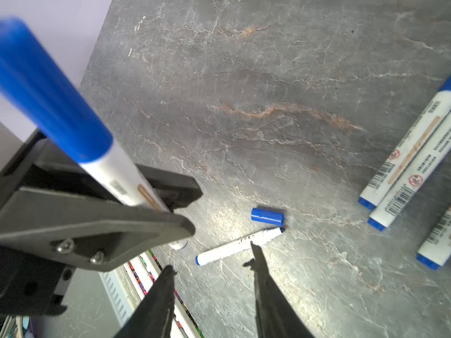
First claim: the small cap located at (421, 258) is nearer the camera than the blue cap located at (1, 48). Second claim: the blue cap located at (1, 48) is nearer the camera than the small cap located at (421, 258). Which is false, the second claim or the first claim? the first claim
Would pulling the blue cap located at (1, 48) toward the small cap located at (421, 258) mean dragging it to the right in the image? yes
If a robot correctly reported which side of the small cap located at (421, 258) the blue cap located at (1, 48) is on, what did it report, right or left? left
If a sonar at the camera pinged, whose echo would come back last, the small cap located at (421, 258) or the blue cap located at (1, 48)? the small cap
